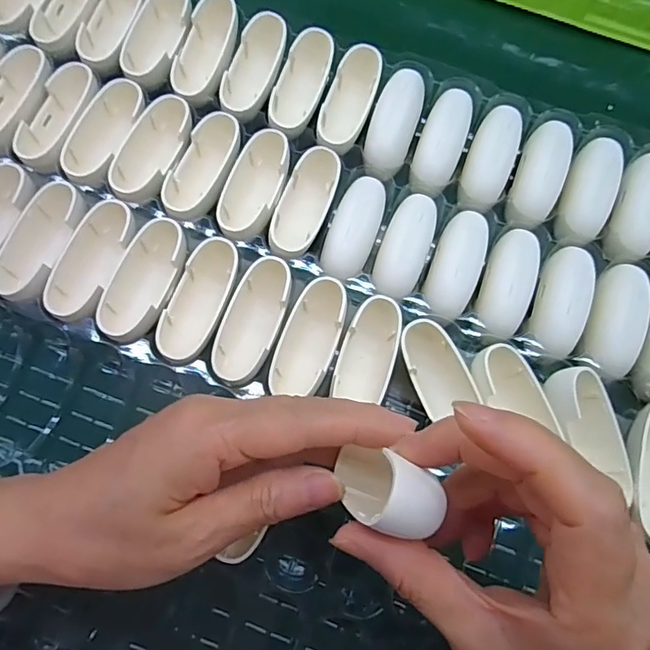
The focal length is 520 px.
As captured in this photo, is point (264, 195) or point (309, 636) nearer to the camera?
point (309, 636)

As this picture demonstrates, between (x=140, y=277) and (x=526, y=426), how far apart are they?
0.734 ft

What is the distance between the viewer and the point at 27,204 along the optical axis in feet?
0.924

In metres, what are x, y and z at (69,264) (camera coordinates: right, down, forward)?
(-0.134, -0.032, 0.271)

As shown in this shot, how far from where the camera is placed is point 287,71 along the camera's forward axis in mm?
321

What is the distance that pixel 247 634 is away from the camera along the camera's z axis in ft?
0.824

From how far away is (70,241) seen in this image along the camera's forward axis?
27.4cm

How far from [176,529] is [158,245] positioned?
6.60 inches

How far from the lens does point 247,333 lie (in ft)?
0.938

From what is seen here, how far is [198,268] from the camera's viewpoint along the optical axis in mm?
289

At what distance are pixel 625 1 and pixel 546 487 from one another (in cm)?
35.7

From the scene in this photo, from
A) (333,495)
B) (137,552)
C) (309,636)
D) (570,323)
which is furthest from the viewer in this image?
(570,323)

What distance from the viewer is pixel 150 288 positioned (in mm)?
292

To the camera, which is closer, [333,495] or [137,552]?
[137,552]

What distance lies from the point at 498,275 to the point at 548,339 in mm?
43

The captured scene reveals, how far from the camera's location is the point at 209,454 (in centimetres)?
17.9

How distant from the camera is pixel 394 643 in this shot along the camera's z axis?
9.79 inches

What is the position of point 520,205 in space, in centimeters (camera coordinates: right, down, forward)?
(11.6, -7.1, 30.7)

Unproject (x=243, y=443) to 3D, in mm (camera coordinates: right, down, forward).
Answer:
(-29, 42, 182)

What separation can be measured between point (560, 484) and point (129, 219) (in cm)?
24.2

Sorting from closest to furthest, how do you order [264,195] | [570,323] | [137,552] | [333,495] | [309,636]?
[137,552]
[333,495]
[309,636]
[570,323]
[264,195]

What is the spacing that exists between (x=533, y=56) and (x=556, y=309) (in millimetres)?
239

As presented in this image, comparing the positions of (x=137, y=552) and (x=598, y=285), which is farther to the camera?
(x=598, y=285)
